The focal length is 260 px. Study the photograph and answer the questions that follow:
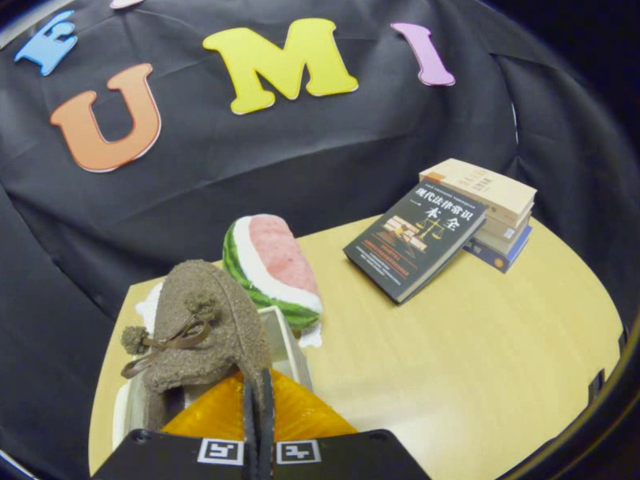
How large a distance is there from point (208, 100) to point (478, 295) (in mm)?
790

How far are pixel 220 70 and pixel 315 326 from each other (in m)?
0.718

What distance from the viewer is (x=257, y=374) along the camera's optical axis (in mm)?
112

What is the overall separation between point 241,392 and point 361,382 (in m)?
0.303

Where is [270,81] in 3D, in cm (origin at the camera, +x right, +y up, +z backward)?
(-9.9, 47.5, -54.2)

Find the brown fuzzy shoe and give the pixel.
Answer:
(205,329)

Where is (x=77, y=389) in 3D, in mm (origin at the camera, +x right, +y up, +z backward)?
(-738, -548, -398)

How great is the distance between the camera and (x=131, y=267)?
65.9 centimetres

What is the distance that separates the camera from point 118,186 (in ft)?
1.769

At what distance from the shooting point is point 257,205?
70.0 centimetres

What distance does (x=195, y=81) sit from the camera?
0.485 metres

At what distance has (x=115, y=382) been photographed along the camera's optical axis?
32.6 centimetres

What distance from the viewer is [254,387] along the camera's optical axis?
0.104 metres

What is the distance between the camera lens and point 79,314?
54.3 centimetres

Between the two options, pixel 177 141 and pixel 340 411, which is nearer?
pixel 340 411

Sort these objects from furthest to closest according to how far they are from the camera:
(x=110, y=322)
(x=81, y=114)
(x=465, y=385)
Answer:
1. (x=110, y=322)
2. (x=81, y=114)
3. (x=465, y=385)

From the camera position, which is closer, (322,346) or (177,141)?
(322,346)

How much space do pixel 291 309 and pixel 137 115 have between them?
659mm

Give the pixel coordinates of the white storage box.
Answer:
(287,341)
